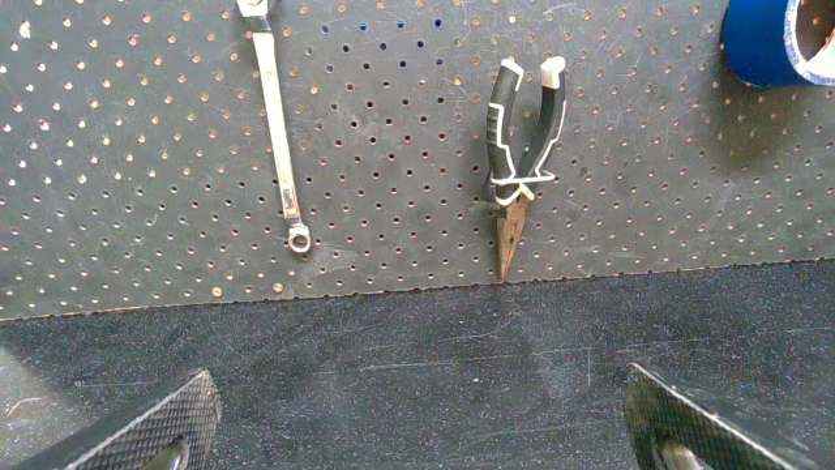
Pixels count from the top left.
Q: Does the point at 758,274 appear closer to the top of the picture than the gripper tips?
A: Yes
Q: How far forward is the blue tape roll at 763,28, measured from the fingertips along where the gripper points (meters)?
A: Around 0.244 meters
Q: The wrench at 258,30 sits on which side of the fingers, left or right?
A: Left
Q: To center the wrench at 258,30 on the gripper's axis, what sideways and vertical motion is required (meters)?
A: Left 0.117 meters, up 0.071 meters
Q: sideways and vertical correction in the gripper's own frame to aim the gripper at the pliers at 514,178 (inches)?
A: Right 2.5 inches, down 1.0 inches
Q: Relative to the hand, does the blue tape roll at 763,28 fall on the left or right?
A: Right
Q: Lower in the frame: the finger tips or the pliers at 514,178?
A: The finger tips
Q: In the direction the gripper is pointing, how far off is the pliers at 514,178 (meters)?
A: Around 0.228 meters
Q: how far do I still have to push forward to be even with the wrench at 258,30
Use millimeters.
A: Around 239 millimeters
